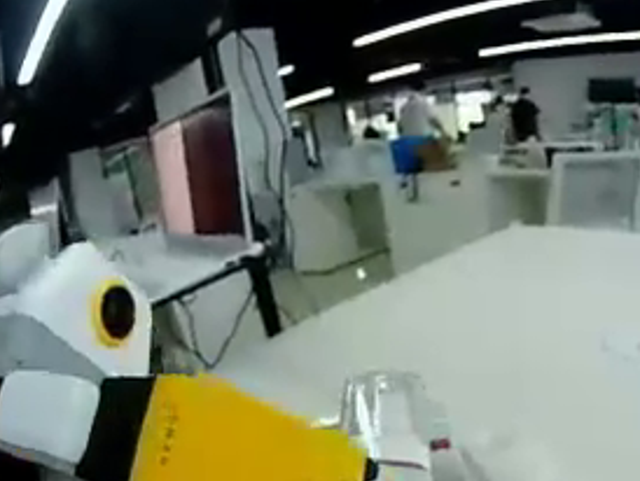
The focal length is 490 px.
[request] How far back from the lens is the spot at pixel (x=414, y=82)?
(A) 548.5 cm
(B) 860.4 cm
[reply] A
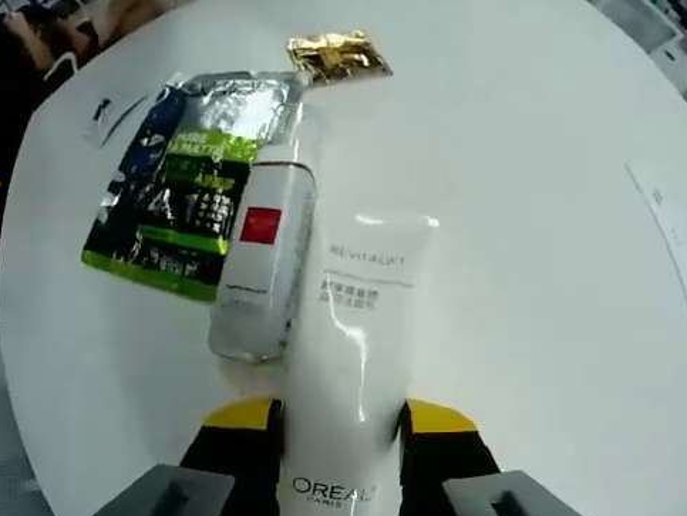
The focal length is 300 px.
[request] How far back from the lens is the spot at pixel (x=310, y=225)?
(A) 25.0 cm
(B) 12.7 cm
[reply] B
